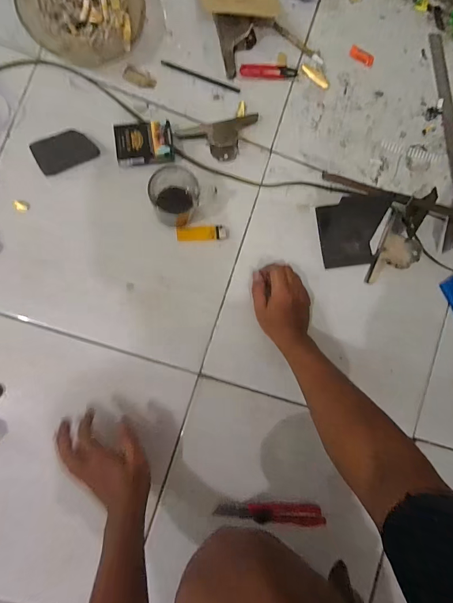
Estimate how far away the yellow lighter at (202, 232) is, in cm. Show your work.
Edge pixels: (176, 234), (229, 233)
Physical size across the line of sight ≈ 8.7 cm
Size in the image = sqrt((229 - 176)^2 + (234 - 233)^2) = 53 px
Focal length ≈ 330 px
Depth = focal length * physical size / size in the image = 330 * 8.7 / 53 = 54.2 cm
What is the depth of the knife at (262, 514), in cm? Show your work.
Edge pixels: (213, 510), (324, 517)
Physical size across the line of sight ≈ 18.0 cm
Size in the image = sqrt((324 - 213)^2 + (517 - 510)^2) = 111 px
Depth = focal length * physical size / size in the image = 330 * 18.0 / 111 = 53.5 cm
